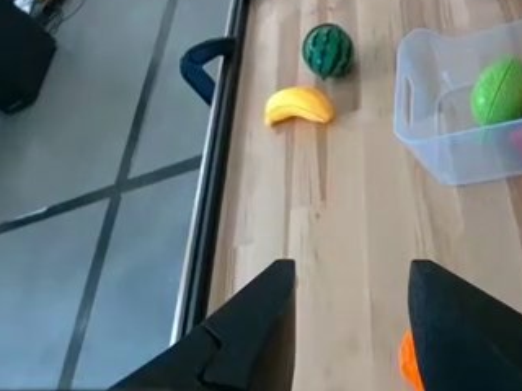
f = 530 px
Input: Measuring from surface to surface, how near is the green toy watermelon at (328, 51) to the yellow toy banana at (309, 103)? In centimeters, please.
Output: 1.9
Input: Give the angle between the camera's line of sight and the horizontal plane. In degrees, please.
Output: 43
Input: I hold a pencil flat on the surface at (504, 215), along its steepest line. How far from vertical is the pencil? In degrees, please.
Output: 90
